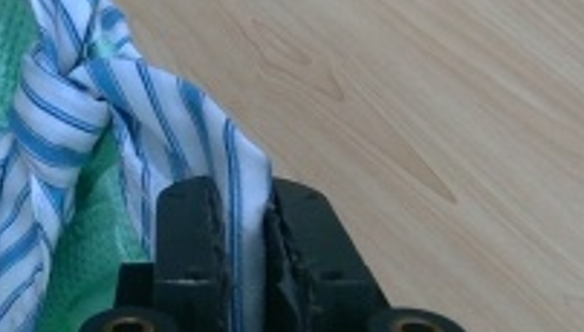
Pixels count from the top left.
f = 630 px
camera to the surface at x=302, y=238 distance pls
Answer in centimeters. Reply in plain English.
8.3 cm, roughly.

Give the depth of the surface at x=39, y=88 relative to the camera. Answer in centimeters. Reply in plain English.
Its depth is about 9.2 cm.

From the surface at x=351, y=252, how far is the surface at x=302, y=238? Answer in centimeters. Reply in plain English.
Approximately 0.6 cm.

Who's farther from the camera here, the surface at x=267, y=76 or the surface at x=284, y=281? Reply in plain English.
The surface at x=267, y=76 is the farther one.

